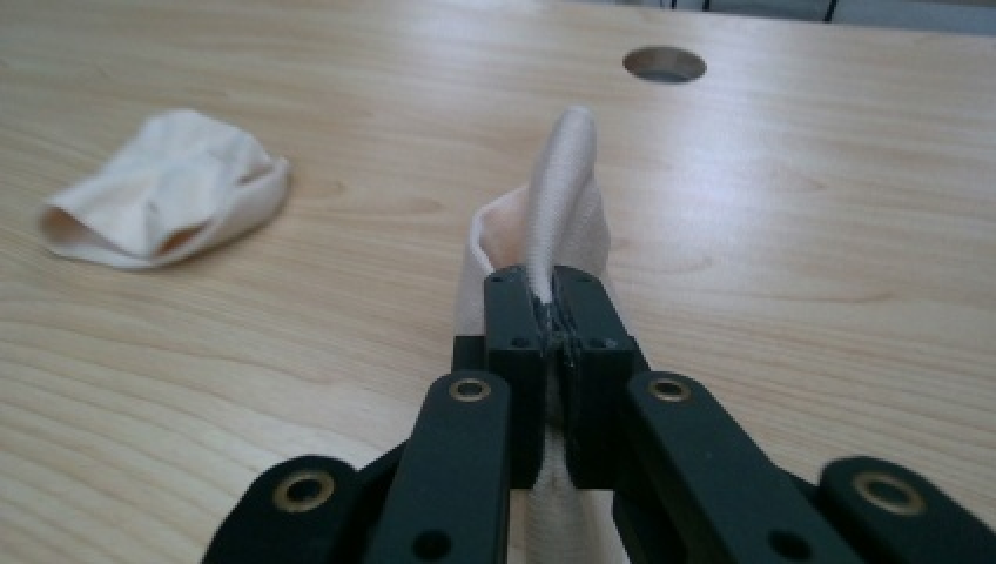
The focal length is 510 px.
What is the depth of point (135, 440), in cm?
16.1
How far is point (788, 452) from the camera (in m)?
0.151
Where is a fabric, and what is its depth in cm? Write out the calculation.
Position in the image: (189, 186)
Edges: (50, 249), (260, 144)
Apparent size = √((260 - 50)² + (249 - 144)²) = 235 px
Physical size ≈ 9.8 cm
Distance from the camera = focal length × physical size / apparent size = 510 × 9.8 / 235 = 21.3 cm
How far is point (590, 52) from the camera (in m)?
0.325
